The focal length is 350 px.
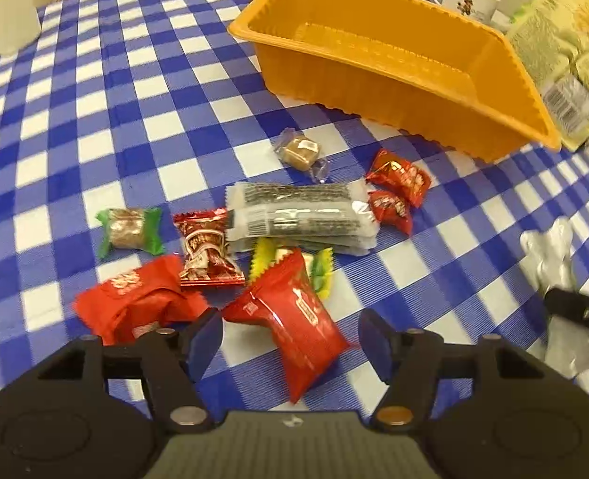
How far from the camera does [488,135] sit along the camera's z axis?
0.810ft

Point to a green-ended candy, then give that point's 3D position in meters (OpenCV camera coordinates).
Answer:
(128,227), at (-0.096, -0.006, 0.187)

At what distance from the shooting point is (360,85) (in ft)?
0.79

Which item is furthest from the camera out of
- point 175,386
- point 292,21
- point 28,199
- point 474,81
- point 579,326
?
point 474,81

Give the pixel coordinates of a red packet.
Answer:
(296,322)

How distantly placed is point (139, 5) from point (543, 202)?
512 millimetres

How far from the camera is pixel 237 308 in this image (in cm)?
15.6

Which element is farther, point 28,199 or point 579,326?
point 28,199

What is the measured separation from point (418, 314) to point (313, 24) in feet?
1.11

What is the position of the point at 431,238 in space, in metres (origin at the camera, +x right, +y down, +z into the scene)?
(0.096, 0.000, 0.232)

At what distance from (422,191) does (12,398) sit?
0.25 metres

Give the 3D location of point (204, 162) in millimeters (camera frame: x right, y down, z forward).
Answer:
(-62, -52, 231)

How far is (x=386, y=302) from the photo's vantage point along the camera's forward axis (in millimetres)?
204

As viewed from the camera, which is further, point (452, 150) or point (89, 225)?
point (452, 150)

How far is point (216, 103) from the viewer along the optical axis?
0.864 feet

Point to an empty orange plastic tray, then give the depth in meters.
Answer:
(509, 77), 0.289 meters

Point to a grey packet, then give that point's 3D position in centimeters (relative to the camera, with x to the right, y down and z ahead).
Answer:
(301, 213), at (0.4, -1.5, 19.9)

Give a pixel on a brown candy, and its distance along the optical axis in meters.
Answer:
[298,150], 0.235 meters

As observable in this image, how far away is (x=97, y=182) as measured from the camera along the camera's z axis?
0.692 feet

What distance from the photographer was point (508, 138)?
0.24 m

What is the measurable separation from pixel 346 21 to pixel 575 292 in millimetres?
358

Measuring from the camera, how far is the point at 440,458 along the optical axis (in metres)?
0.05
